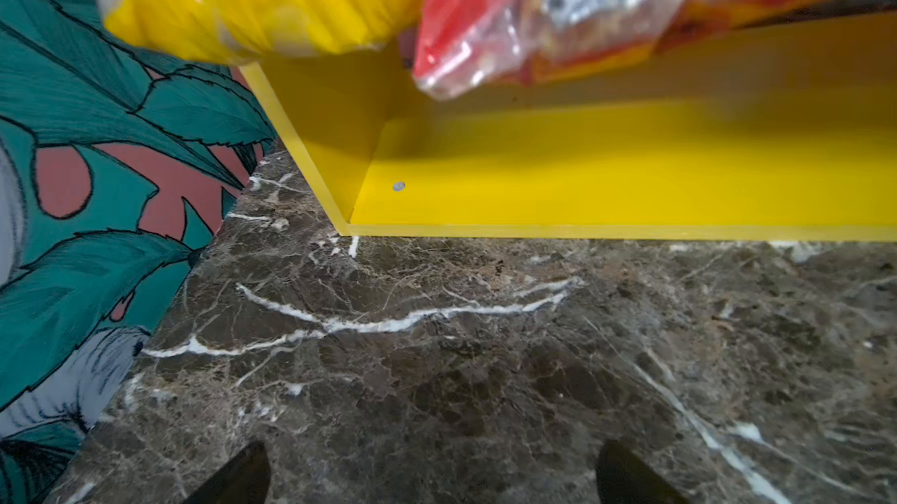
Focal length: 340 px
<question>left or right to line up w/ the yellow Statime bag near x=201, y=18?</question>
<answer>left</answer>
<question>How much distance separates the camera from the yellow Statime bag, in cm? A rough figure will do.</question>
<answer>about 8 centimeters</answer>
